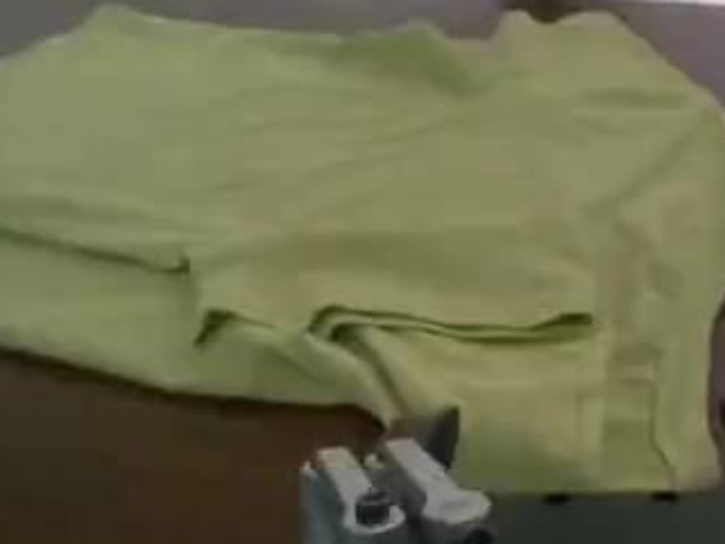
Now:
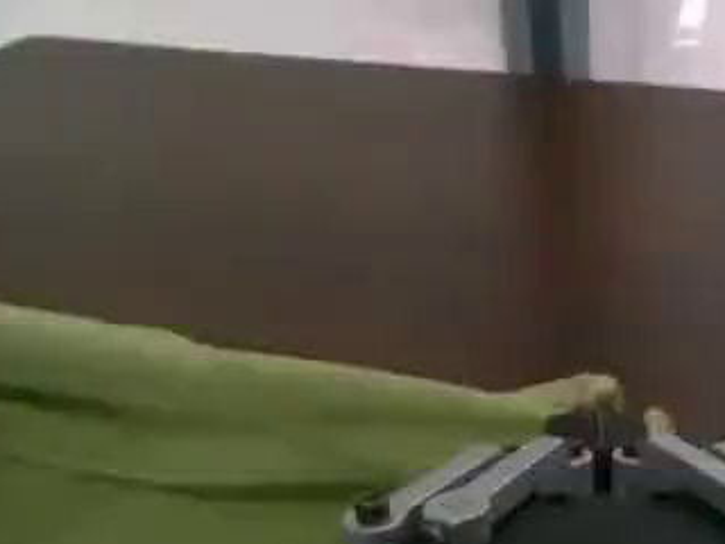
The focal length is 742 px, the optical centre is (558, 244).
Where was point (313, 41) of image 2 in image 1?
out of view
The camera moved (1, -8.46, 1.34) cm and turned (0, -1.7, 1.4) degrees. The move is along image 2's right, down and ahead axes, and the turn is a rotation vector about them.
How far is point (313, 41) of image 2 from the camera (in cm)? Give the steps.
Same point in image 1: out of view, so can't triangulate
Depth ≈ 90.2 cm
